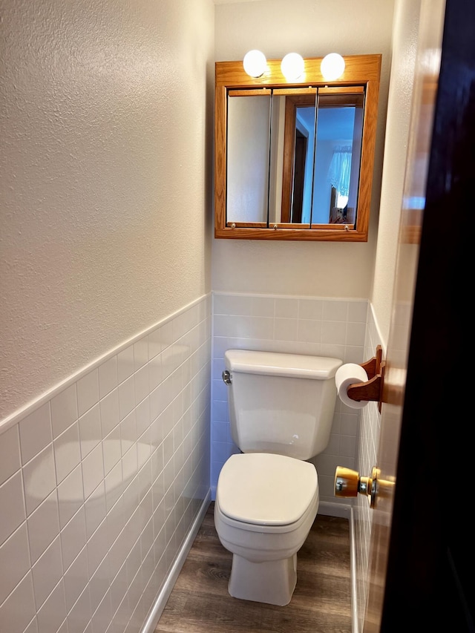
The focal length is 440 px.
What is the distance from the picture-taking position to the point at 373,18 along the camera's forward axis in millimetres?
1781

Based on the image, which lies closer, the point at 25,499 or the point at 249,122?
the point at 25,499

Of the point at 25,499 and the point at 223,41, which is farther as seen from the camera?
the point at 223,41

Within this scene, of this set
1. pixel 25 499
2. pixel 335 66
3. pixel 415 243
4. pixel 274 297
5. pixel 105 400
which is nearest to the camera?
pixel 415 243

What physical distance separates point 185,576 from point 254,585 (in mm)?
299

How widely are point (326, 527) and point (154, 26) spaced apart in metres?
2.16

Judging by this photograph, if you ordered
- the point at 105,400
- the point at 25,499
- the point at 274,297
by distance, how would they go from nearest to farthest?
the point at 25,499 < the point at 105,400 < the point at 274,297

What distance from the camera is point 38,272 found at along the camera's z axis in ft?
2.76

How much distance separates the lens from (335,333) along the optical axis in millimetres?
2057

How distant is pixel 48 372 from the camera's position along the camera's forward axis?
35.0 inches

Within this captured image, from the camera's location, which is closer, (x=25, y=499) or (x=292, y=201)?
(x=25, y=499)

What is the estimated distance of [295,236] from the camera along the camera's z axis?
1928 millimetres

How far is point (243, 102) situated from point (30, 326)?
4.82ft

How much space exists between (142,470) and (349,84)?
1643 mm

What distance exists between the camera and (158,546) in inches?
62.1

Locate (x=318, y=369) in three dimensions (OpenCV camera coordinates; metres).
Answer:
(0.35, 0.23, 1.90)

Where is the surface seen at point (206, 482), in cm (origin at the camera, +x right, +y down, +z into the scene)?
(-16, 84, 224)

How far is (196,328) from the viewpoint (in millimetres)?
1893

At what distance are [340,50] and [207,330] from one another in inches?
52.2

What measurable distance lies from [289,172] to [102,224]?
1.09 m

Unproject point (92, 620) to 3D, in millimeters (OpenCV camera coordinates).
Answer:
(-366, 767, 1113)

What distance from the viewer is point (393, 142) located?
1.44m

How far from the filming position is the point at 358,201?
184cm
